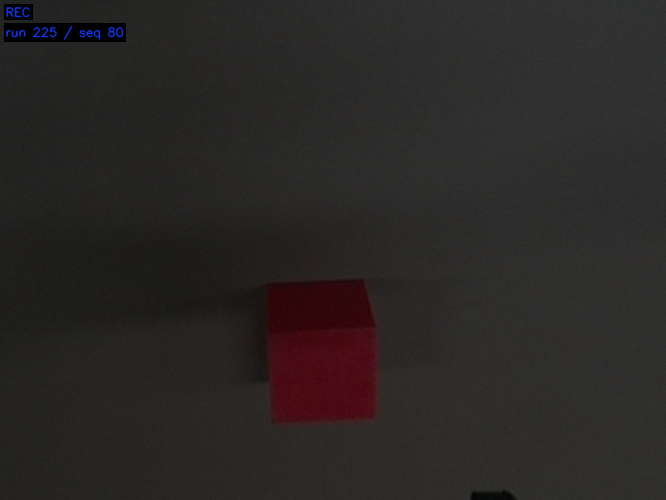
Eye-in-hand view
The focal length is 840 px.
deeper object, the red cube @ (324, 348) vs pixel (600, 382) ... Pixel (600, 382)
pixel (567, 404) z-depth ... 0.32 m
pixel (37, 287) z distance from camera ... 0.29 m
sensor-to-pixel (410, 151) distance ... 0.28 m
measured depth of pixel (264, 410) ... 0.31 m
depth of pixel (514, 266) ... 0.30 m
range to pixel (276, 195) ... 0.28 m
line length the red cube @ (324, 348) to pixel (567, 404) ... 0.11 m
